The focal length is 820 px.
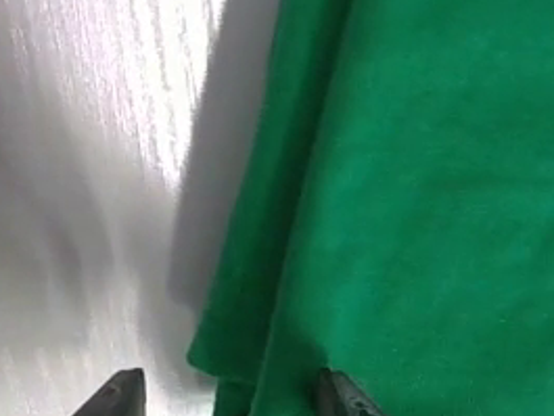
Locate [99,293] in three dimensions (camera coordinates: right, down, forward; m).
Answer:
(-0.033, 0.016, 0.149)

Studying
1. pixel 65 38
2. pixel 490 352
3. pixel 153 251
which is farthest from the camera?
pixel 490 352

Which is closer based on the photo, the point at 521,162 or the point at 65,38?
the point at 65,38

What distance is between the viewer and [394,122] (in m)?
0.15

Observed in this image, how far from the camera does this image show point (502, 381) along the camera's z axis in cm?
18.3

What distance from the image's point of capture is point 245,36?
0.467 ft

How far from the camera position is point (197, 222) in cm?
15.2

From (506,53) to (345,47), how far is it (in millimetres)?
32

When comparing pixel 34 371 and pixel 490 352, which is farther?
pixel 490 352

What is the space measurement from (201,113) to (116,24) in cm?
2.1

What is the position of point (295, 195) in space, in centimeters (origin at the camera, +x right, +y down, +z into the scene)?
(0.3, -0.2, 15.3)

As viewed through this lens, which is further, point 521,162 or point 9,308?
point 521,162

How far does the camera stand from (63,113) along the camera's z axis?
0.13 meters

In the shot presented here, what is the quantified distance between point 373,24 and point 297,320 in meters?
0.06

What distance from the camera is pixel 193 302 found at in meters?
0.16

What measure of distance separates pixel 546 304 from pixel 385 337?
39 millimetres

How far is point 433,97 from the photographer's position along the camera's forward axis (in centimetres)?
15.2

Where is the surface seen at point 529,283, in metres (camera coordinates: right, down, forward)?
(0.054, 0.016, 0.177)

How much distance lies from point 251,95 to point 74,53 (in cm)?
3.2

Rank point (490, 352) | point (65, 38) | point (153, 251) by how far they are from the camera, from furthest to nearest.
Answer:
point (490, 352), point (153, 251), point (65, 38)

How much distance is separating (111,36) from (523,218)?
0.299ft

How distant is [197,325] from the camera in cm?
16.1

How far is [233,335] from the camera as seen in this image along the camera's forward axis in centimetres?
16.0
